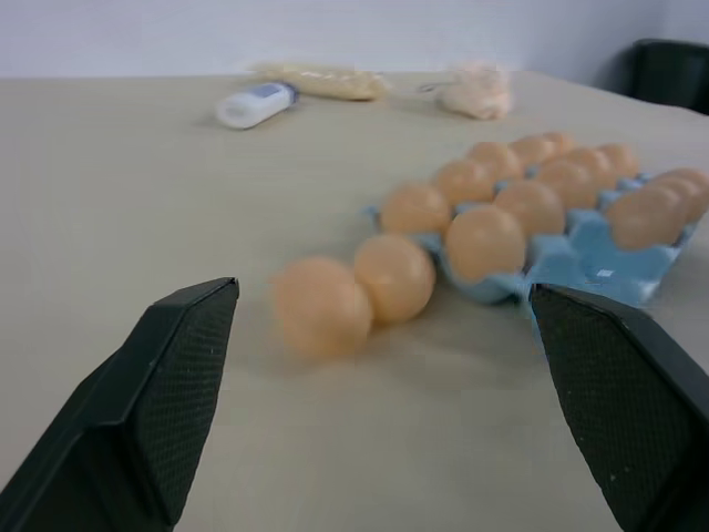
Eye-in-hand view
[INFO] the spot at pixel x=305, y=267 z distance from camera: 7 inches
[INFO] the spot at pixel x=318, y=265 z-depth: 7 inches
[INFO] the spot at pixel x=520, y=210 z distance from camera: 9 inches
